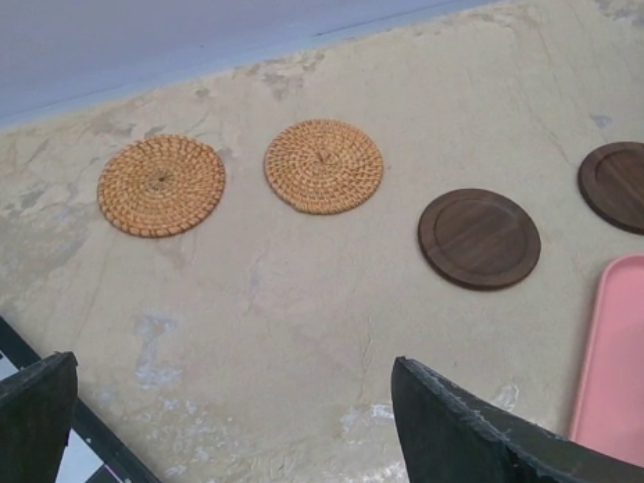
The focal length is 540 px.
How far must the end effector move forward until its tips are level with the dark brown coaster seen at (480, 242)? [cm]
Roughly 21.0cm.
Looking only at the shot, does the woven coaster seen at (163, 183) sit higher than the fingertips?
Yes.
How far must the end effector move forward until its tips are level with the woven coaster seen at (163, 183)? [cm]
Roughly 28.2cm.
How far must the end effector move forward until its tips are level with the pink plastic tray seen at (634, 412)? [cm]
Roughly 8.3cm.
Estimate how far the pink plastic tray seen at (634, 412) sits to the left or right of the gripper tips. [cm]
24.6cm to the right to line up with the pink plastic tray seen at (634, 412).
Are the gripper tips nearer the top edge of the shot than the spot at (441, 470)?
Yes.
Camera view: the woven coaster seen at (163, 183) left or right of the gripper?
For the woven coaster seen at (163, 183), it's left.
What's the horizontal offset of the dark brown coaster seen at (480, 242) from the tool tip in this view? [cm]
17.3cm to the right, roughly.
